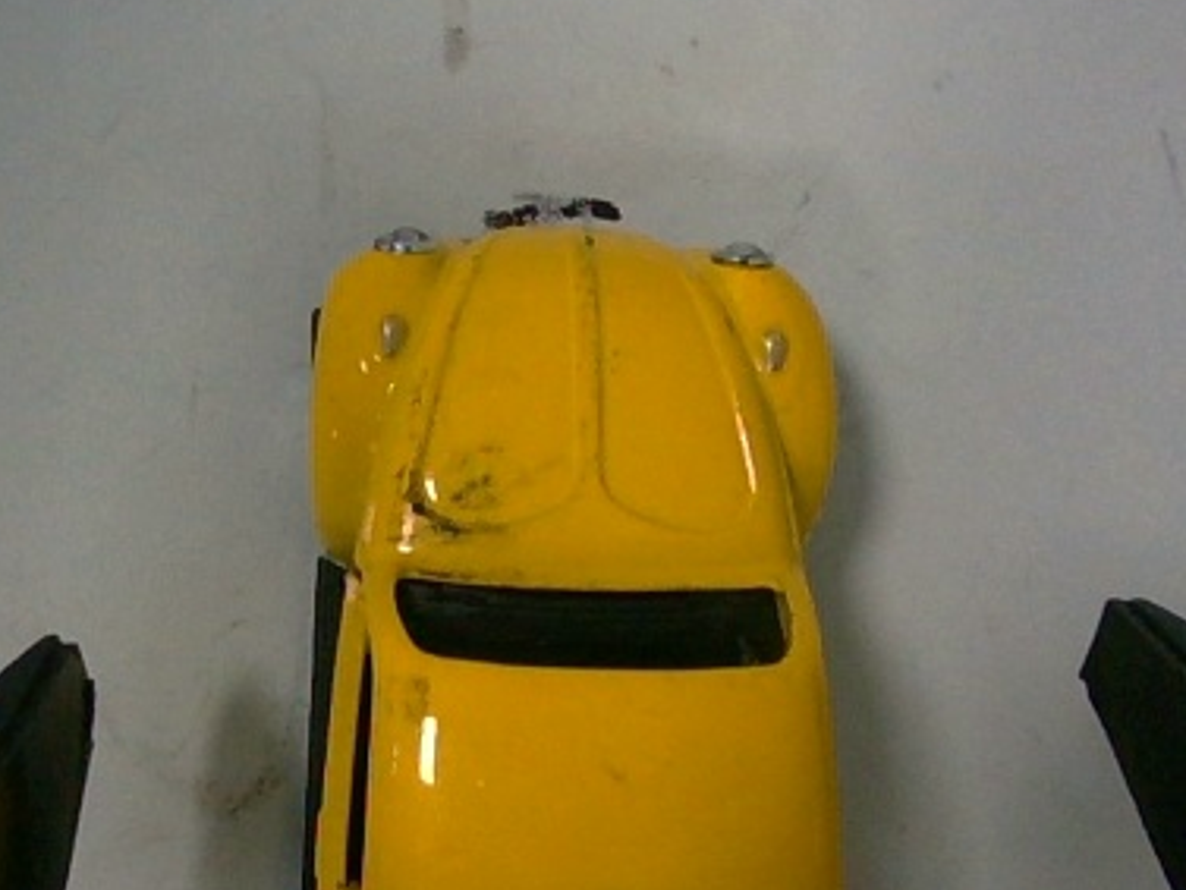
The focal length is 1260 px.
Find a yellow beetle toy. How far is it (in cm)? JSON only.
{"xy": [577, 542], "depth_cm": 9.8}
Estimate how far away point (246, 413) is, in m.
0.13
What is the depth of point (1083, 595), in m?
0.13
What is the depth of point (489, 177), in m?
0.14
